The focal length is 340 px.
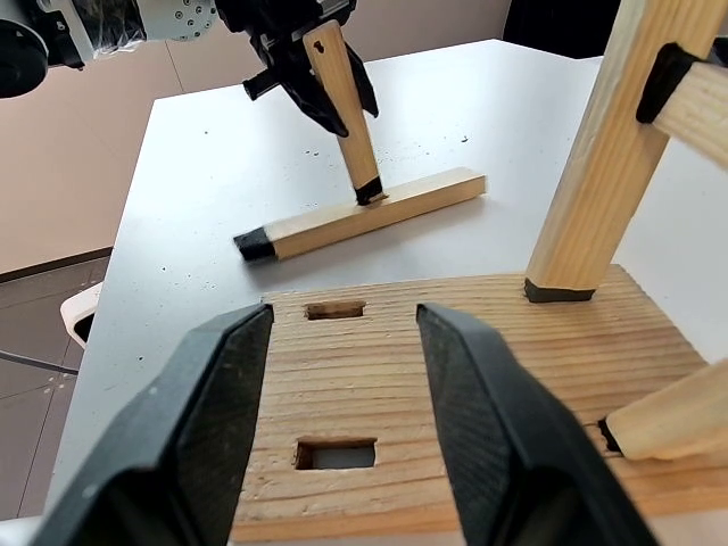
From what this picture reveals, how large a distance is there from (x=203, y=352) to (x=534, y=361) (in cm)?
16.4

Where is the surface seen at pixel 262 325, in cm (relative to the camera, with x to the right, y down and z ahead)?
(-2.6, 0.9, 9.4)

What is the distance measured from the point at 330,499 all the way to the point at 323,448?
0.081ft

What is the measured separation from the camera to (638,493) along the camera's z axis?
0.457ft

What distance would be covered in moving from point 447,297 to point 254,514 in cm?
15.2

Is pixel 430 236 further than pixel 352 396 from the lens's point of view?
Yes

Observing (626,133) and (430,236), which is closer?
(626,133)

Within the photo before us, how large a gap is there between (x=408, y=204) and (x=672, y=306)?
0.20 m

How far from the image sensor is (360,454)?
162mm

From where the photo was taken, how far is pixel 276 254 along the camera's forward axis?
29.1 centimetres

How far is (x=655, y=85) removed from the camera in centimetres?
13.7

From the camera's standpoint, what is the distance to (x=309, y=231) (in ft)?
0.96

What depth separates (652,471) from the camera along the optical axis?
14.3 centimetres

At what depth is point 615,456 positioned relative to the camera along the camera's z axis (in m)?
0.15

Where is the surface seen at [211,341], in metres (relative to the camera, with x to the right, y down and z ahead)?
(-0.031, 0.010, 0.074)

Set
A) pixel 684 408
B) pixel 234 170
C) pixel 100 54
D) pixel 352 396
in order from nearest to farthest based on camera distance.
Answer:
pixel 684 408, pixel 352 396, pixel 100 54, pixel 234 170

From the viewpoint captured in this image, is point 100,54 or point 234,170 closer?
point 100,54

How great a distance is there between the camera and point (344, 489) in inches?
5.73

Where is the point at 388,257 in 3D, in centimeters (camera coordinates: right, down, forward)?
(2.5, -2.9, 28.3)

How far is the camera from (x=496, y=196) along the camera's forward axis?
0.33 meters

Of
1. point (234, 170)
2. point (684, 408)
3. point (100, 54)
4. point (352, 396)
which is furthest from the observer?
point (234, 170)

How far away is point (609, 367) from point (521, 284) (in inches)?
2.60

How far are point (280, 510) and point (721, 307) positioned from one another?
0.941 feet
